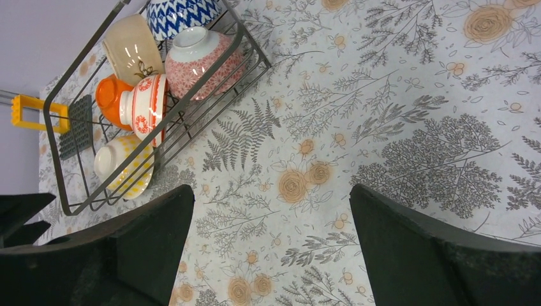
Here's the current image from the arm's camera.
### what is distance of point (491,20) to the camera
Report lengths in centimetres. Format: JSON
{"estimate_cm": 28.3}

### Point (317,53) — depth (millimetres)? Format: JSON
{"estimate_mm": 377}

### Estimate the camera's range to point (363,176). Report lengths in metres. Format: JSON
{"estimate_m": 0.328}

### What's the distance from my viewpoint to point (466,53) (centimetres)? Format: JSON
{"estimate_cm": 29.1}

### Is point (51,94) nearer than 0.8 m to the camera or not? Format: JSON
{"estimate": true}

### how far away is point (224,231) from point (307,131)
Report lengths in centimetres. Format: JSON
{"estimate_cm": 19.6}

